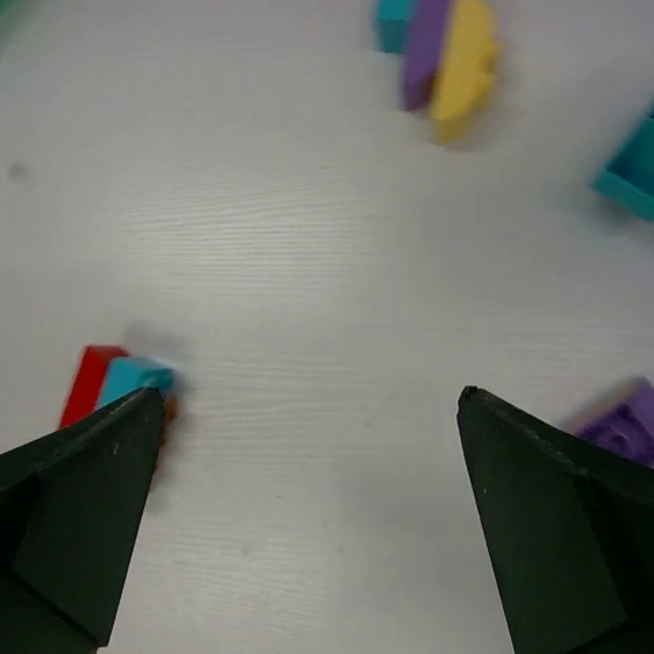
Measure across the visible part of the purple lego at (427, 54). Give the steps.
Real span ≈ 1.6 cm
Endpoints: (406, 50), (439, 57)
Apparent span = √((439 − 406)² + (57 − 50)²) = 34 px
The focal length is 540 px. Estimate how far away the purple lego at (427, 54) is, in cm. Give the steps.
Depth = focal length × real span / apparent span = 540 × 1.6 / 34 = 25.4 cm
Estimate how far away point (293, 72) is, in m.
0.304
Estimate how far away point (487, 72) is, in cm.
24.9
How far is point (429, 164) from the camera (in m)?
0.282
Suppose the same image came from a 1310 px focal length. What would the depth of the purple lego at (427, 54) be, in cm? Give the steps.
Depth = focal length × real span / apparent span = 1310 × 1.6 / 34 = 61.6 cm
